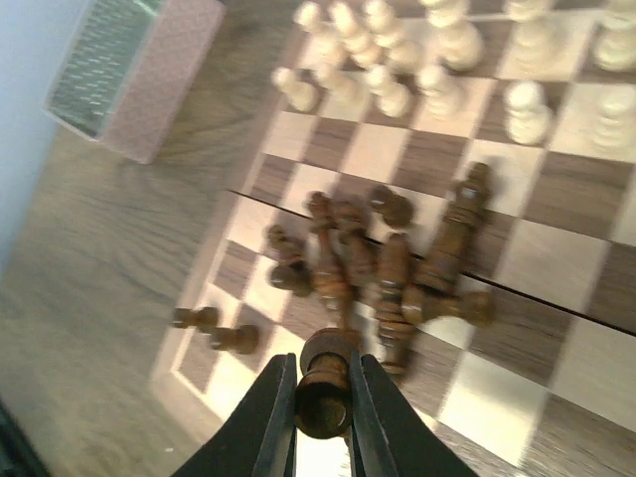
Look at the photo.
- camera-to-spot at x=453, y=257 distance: 15.2 cm
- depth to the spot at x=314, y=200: 19.3 cm
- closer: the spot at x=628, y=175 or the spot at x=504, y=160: the spot at x=628, y=175
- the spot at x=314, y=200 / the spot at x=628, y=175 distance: 12.6 cm
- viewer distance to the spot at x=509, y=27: 17.7 cm
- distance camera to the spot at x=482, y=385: 14.7 cm
